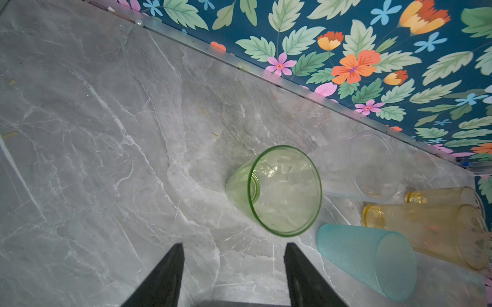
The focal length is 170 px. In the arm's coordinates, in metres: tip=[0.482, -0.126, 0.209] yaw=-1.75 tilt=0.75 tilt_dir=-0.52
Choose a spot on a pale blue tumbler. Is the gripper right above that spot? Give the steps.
Pale blue tumbler: pixel (371, 253)
Going straight down, the gripper lands at: (198, 218)
Offset right in the image ≈ 0.213 m
Offset up in the image ≈ -0.039 m
Image right, in the arm's axes = (cos(yaw), sin(yaw)) = (cos(-1.75), sin(-1.75)) = (-0.178, -0.984)
Image up, in the arm's axes = (-sin(yaw), cos(yaw)) = (0.984, -0.178)
Move = offset right · image right + offset up · image up = 0.213 · (-0.178, -0.984) + (-0.039) · (0.984, -0.178) = (-0.076, -0.203) m
Target = tip + move = (0.482, -0.126) + (-0.076, -0.203) = (0.406, -0.329) m
Length of the move = √((-0.076)² + (-0.203)²) = 0.217 m
Lined up (within 0.02 m)? 0.217 ≥ 0.02, so no
